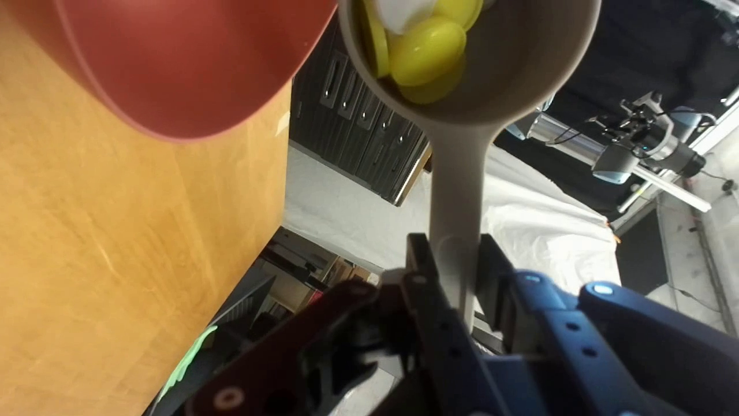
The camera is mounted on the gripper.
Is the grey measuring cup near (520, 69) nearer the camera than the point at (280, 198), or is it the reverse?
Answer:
The grey measuring cup near (520, 69)
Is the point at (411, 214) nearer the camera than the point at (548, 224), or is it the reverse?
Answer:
The point at (411, 214)
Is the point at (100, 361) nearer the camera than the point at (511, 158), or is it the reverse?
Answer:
The point at (100, 361)
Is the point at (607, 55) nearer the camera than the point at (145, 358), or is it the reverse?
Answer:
The point at (145, 358)
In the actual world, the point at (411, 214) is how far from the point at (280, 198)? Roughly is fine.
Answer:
~5 feet
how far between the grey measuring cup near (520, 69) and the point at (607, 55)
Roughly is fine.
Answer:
~8 feet
